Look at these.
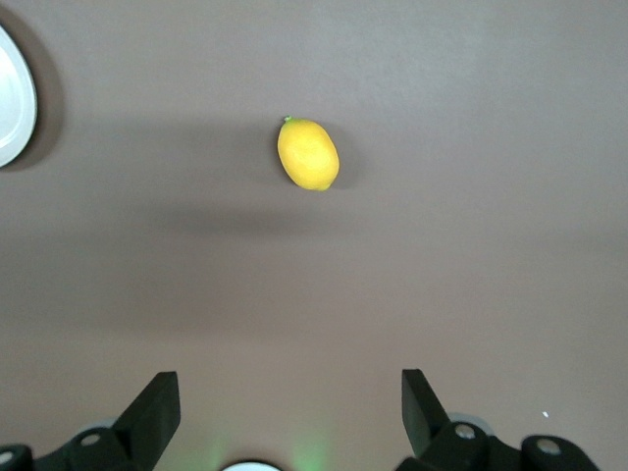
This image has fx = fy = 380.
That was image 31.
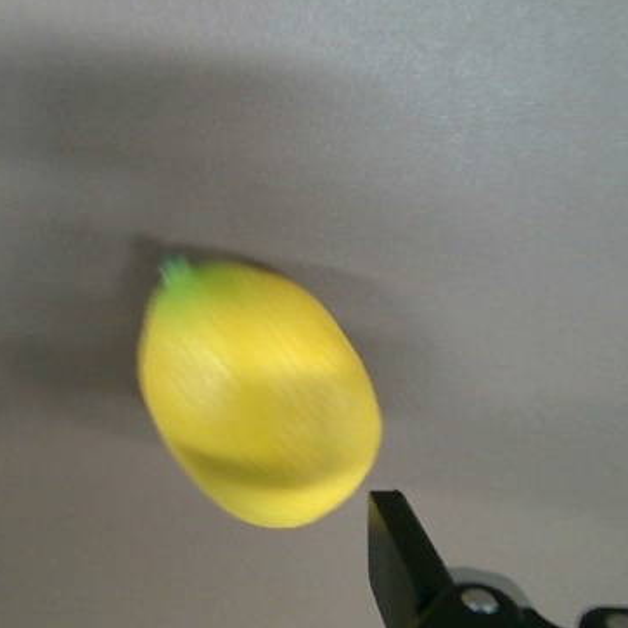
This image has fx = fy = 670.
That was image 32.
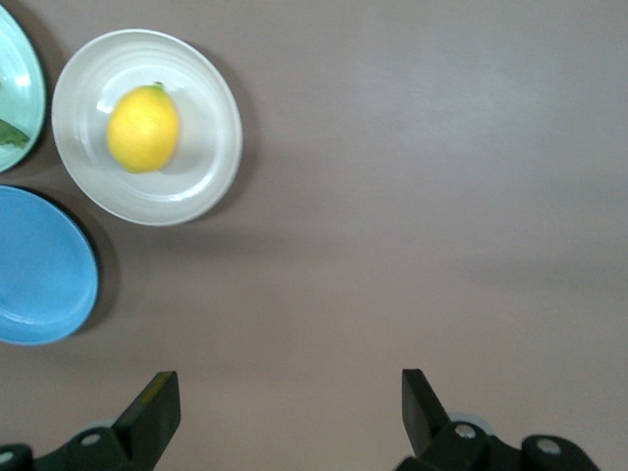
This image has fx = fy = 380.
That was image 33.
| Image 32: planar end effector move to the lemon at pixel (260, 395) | Right: 2.0cm, then up: 3.0cm |
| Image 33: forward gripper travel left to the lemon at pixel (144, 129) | 19.4cm |
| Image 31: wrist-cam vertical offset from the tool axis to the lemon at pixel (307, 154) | Up: 11.7cm |
